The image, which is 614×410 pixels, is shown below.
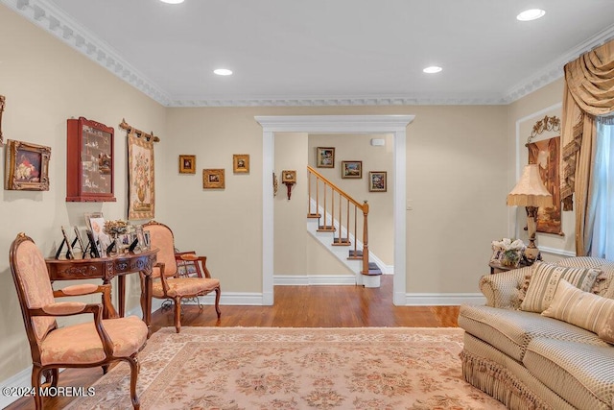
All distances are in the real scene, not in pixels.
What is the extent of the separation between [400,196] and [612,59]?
253 cm

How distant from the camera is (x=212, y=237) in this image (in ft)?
16.9

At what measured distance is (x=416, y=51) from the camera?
11.7ft

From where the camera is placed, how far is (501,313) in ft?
9.01

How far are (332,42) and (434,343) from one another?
2812mm

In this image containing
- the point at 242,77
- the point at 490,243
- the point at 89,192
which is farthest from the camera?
the point at 490,243

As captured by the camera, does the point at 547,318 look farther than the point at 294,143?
No

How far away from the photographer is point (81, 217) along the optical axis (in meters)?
3.37

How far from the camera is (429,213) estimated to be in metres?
5.06

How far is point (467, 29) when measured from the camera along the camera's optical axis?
10.2 feet

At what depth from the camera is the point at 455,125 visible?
16.6 feet

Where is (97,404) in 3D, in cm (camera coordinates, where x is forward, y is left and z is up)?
(254, 133, -126)

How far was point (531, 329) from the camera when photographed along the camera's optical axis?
240 centimetres

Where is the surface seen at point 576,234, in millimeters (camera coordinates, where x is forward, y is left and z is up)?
(3406, -2283, -252)

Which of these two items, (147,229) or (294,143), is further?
(294,143)

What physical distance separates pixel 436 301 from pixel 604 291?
2.50 m

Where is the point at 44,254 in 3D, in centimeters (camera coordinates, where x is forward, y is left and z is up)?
(292, 191, -36)

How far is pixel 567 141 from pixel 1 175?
14.0ft

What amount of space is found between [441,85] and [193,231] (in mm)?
3497

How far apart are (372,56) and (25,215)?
3.04 m

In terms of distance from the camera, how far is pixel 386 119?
5.02 m

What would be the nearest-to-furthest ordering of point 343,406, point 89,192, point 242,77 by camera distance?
point 343,406, point 89,192, point 242,77

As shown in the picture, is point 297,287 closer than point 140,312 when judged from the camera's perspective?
No
